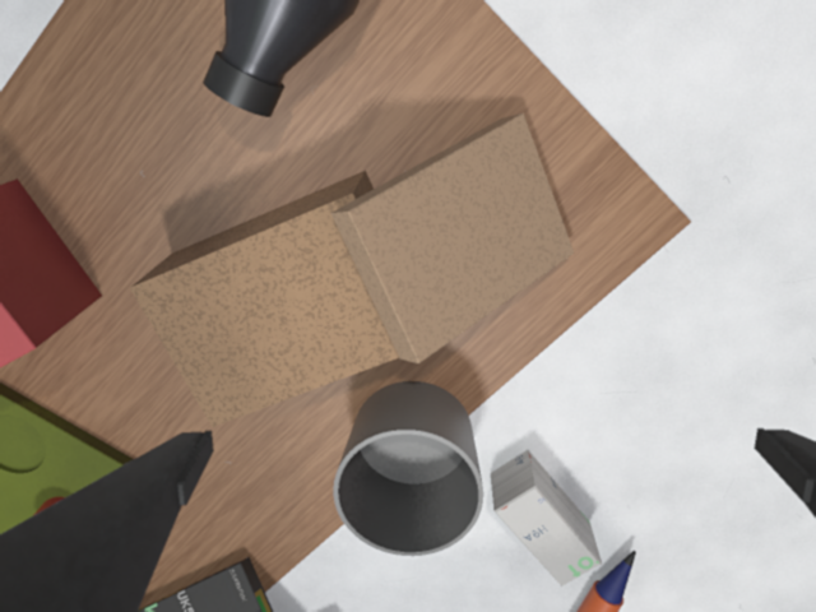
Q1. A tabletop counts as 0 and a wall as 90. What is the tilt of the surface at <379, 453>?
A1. Approximately 0 degrees

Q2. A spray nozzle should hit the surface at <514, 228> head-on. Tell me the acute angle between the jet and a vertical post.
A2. Approximately 37 degrees

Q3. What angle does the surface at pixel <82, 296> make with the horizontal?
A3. Approximately 90 degrees

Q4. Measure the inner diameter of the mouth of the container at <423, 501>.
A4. Approximately 6.5 cm

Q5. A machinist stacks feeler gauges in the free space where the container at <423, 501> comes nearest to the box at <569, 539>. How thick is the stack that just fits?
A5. Approximately 1.5 cm

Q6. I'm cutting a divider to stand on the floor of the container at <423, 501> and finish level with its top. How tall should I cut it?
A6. Approximately 5.1 cm

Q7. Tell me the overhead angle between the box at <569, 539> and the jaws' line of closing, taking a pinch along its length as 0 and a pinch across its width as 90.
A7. Approximately 51 degrees

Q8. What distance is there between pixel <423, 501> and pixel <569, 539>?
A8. Approximately 7.5 cm

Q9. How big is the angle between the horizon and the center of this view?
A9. Approximately 69 degrees

